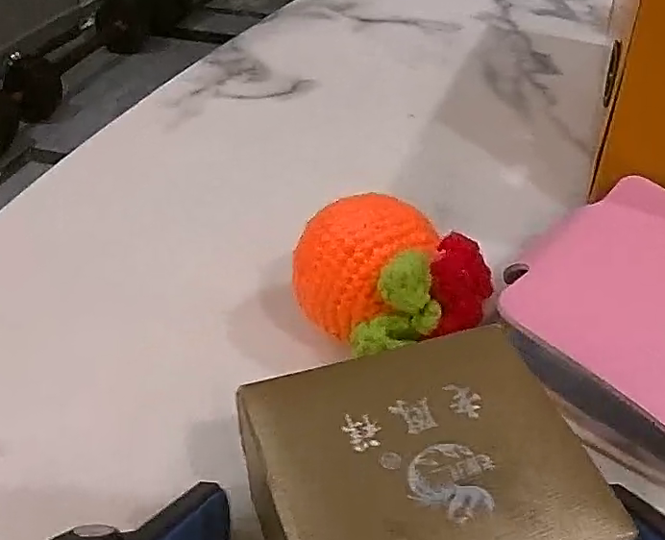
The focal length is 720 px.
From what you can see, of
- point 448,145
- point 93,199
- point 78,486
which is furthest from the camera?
point 448,145

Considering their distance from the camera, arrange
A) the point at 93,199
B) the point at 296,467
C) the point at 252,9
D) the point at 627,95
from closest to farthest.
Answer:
1. the point at 296,467
2. the point at 627,95
3. the point at 93,199
4. the point at 252,9

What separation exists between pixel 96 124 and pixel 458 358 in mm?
1906

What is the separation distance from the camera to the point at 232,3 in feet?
8.700

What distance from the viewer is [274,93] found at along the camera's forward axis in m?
0.339

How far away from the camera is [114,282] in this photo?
0.230m

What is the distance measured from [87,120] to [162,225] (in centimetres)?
180.2

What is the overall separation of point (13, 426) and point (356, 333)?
0.324 feet

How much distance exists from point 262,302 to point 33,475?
0.287 ft

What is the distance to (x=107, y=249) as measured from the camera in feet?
0.800

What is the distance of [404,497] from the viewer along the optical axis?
12.0cm

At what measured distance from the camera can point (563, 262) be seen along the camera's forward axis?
0.665 feet

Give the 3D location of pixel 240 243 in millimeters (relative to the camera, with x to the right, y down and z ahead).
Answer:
(-31, -9, 245)

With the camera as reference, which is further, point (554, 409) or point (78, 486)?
point (78, 486)

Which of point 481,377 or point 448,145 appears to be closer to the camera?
point 481,377

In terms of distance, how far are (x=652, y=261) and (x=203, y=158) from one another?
0.585ft

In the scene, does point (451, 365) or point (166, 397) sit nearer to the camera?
point (451, 365)

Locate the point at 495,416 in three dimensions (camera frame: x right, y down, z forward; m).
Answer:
(0.031, 0.028, 0.133)

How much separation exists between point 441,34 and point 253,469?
1.095ft

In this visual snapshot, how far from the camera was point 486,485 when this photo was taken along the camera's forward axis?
0.398ft

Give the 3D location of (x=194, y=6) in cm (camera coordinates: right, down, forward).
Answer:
(-54.9, -102.1, 262.5)

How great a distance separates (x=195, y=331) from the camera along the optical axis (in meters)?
0.212

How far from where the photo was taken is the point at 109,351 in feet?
0.674
